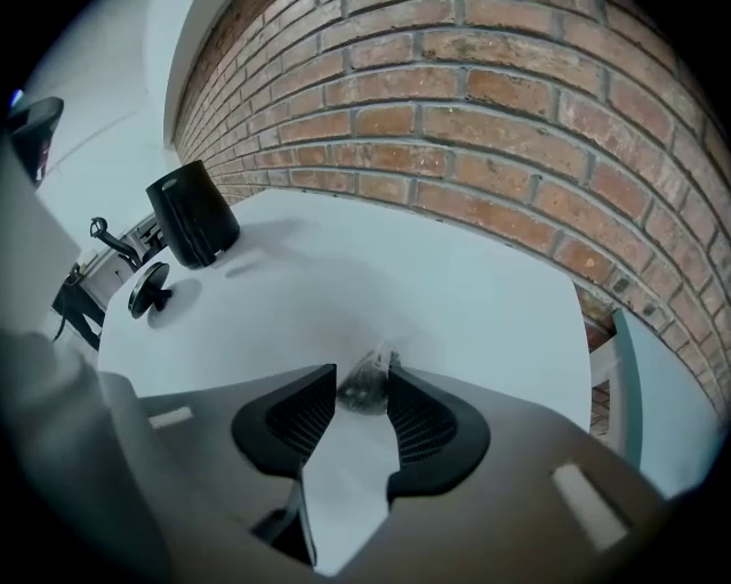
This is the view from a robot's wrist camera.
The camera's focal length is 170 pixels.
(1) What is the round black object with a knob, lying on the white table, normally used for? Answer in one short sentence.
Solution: It looks like a lid, used to cover the opening of a container.
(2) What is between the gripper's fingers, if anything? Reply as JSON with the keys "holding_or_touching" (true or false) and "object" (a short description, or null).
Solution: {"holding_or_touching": true, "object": "small see-through pouch with dark contents, likely a tea bag"}
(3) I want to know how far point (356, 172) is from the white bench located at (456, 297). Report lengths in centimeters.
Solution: Around 28.6 cm.
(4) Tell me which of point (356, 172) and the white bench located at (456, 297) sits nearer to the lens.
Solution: The white bench located at (456, 297).
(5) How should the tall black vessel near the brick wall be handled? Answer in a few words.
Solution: Grip firmly and keep it upright.
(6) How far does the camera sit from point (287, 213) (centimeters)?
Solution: Around 31.0 cm.
